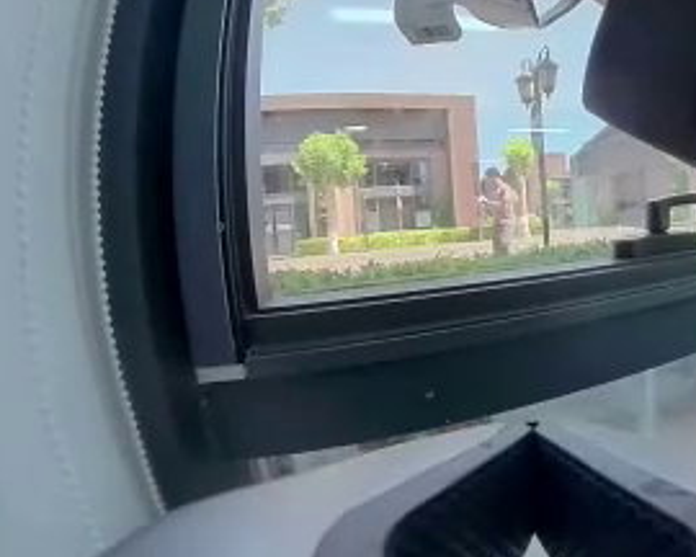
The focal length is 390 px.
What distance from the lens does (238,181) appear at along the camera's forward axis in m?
0.287

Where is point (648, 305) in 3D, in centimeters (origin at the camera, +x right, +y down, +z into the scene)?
(25.2, 3.1, 26.7)

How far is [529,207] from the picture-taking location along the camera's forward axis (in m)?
0.361

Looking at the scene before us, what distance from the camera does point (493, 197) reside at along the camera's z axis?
0.362m

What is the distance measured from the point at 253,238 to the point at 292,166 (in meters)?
0.091

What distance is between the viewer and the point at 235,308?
29.0 cm

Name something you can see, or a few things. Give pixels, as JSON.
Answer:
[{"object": "window handle", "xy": [658, 246]}]

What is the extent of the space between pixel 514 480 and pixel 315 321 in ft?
0.703

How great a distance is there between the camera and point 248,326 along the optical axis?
296 millimetres

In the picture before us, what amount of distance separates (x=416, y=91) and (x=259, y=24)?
0.154 m

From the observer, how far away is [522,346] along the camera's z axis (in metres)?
0.281

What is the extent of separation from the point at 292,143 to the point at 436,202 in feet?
0.469

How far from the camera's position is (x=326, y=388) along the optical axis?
29.0 cm

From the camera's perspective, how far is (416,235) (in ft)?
1.201

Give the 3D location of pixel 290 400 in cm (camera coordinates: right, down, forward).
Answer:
(-4.4, 8.6, 29.3)
